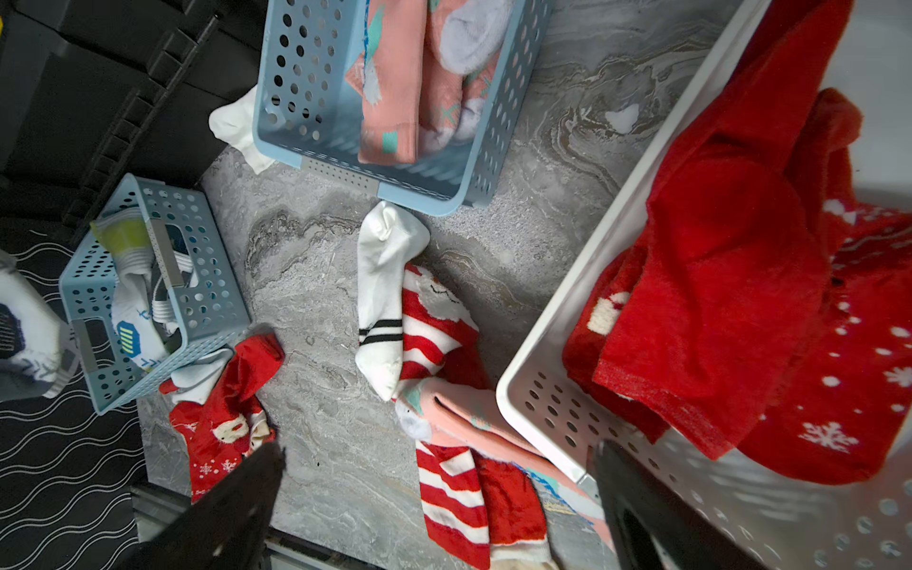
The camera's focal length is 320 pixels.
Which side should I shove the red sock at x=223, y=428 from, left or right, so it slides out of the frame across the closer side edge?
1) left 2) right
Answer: 2
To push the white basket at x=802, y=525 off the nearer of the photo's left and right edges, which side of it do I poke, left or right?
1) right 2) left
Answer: 2
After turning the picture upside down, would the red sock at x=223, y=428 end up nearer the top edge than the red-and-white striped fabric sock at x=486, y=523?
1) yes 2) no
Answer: 2
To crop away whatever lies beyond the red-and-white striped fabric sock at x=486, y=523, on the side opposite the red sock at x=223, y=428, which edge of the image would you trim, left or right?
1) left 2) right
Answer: 2
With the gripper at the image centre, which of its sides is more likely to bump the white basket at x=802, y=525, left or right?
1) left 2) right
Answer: 2
